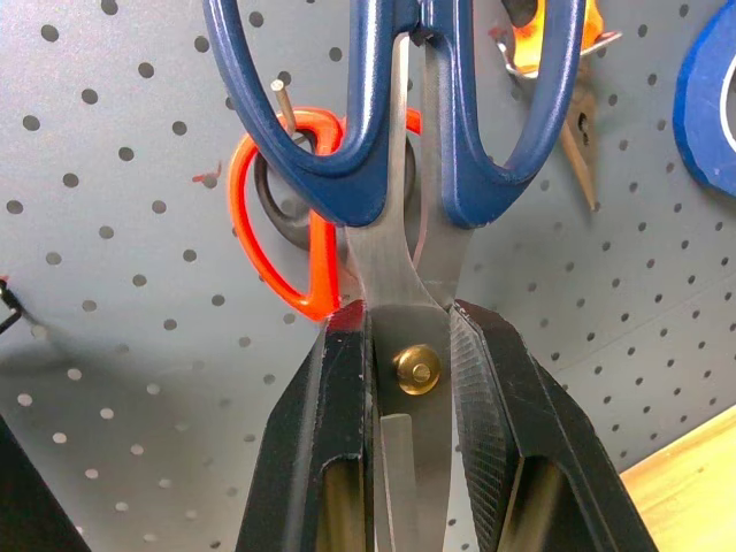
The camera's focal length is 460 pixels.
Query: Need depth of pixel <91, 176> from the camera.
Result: In this image, the depth of pixel <91, 176> is roughly 19.2 cm.
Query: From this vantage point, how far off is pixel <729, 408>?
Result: The camera sees pixel <729, 408> at a depth of 31.2 cm.
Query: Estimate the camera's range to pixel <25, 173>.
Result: Pixel <25, 173> sits 18.7 cm from the camera.
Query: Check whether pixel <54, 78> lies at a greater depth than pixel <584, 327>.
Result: No
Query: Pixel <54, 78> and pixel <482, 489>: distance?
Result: Going straight from pixel <54, 78> to pixel <482, 489> covers 21.4 cm.
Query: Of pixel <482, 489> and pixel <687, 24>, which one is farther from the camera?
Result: Between pixel <687, 24> and pixel <482, 489>, the more distant from the lens is pixel <687, 24>.
